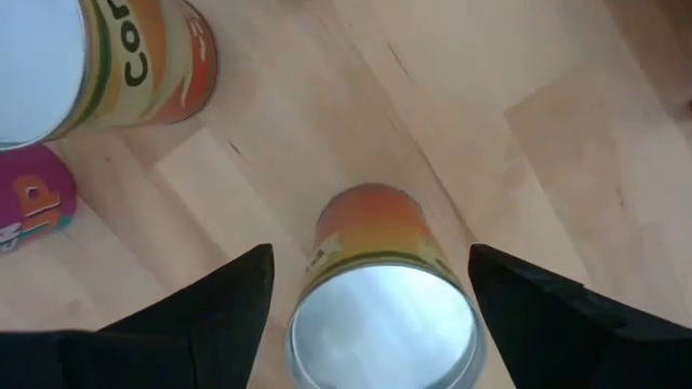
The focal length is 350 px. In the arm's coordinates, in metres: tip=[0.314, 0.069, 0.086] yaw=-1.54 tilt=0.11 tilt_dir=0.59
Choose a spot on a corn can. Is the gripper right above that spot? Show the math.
Corn can: pixel (96, 54)
Spot straight below the gripper: (376, 241)
Offset right in the picture ≈ -0.080 m
Offset up in the picture ≈ 0.058 m
Picture right, in the arm's axes = (cos(yaw), sin(yaw)) = (cos(-1.54), sin(-1.54)) = (0.031, -1.000)
Picture up, in the arm's axes = (-sin(yaw), cos(yaw)) = (1.000, 0.031)
Move = offset right * picture right + offset up * picture up = -0.080 * (0.031, -1.000) + 0.058 * (1.000, 0.031) = (0.056, 0.082) m
New position = tip + move = (0.314, 0.069) + (0.056, 0.082) = (0.370, 0.151) m
Distance to move = sqrt(0.056^2 + 0.082^2) = 0.099 m
Lined up (within 0.02 m)? 0.099 >= 0.02, so no
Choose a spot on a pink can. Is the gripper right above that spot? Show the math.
Pink can: pixel (32, 200)
Spot straight below the gripper: (376, 241)
Offset right in the picture ≈ -0.178 m
Offset up in the picture ≈ -0.005 m (measured in the arm's xy plane; from this camera angle, the point appears above the landing spot)
Picture right, in the arm's axes = (cos(yaw), sin(yaw)) = (cos(-1.54), sin(-1.54)) = (0.031, -1.000)
Picture up, in the arm's axes = (-sin(yaw), cos(yaw)) = (1.000, 0.031)
Move = offset right * picture right + offset up * picture up = -0.178 * (0.031, -1.000) + (-0.005) * (1.000, 0.031) = (-0.011, 0.178) m
New position = tip + move = (0.314, 0.069) + (-0.011, 0.178) = (0.303, 0.247) m
Distance to move = sqrt((-0.011)^2 + 0.178^2) = 0.178 m
Lined up (within 0.02 m)? 0.178 >= 0.02, so no
